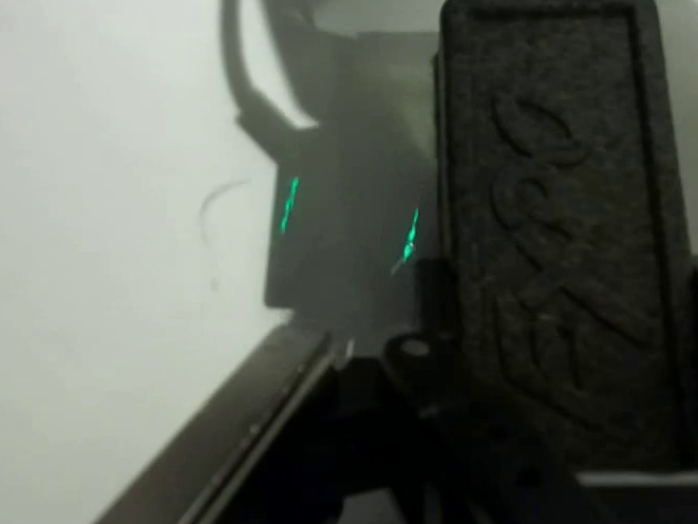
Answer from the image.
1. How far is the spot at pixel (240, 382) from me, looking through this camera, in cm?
11.5 cm
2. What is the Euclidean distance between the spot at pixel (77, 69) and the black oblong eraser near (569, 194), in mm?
156 mm
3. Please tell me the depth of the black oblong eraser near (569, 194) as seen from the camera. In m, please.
0.151 m
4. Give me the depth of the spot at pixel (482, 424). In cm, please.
9.6 cm
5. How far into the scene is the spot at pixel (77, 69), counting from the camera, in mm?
236 mm
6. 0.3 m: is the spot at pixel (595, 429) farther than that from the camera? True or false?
false
